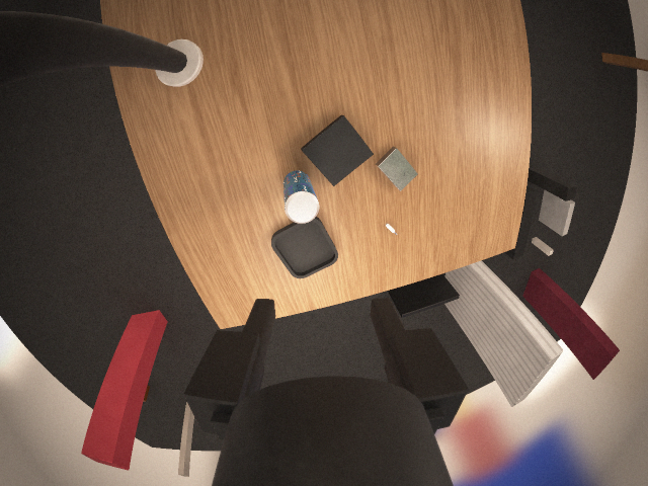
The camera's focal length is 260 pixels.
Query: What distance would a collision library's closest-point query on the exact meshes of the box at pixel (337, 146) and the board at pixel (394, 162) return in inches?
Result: 1.0
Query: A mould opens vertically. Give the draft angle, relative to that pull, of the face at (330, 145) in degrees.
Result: 90
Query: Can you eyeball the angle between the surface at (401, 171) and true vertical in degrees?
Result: 89
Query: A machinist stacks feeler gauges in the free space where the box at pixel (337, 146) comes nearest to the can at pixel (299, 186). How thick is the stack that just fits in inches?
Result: 1.0
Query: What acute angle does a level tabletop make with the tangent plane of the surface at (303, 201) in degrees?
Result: 0
